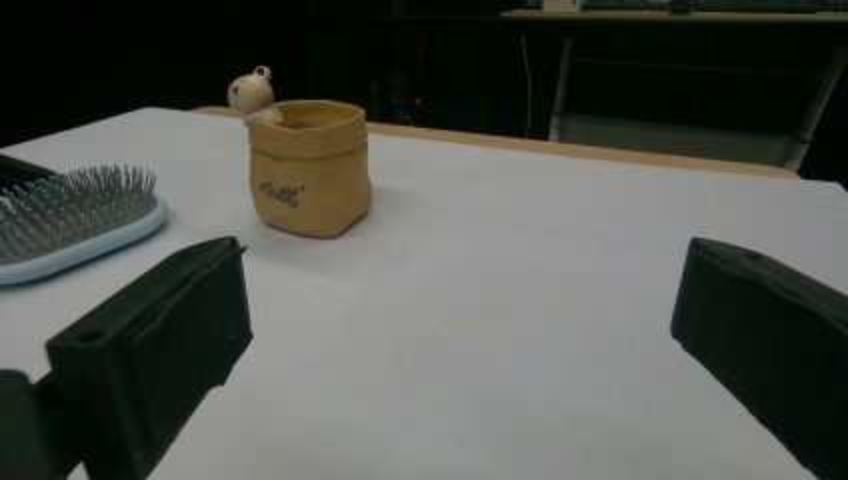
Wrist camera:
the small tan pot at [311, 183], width 3.0 in, roughly.
